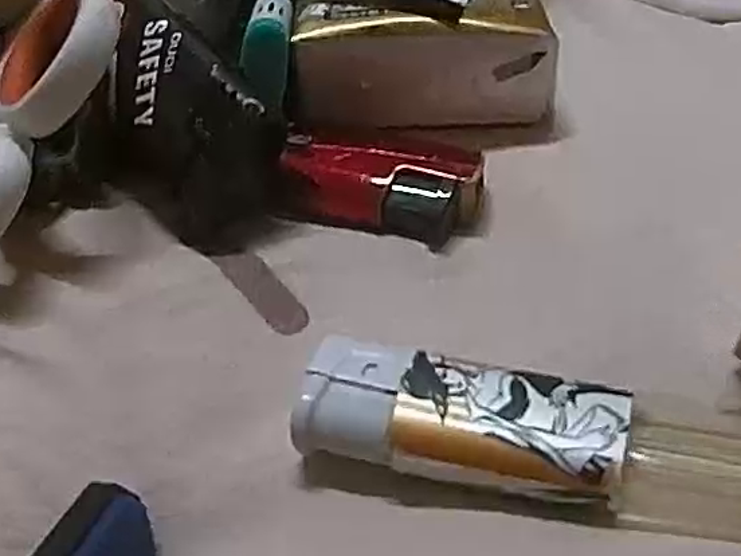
Moving the bottle at [592, 451] horizontally to reach the red lighter at [376, 184]: right or left?
(A) right (B) left
B
Direction in the image for moving the red lighter at [376, 184] to the bottle at [592, 451]? Select up or down.
(A) up (B) down
B
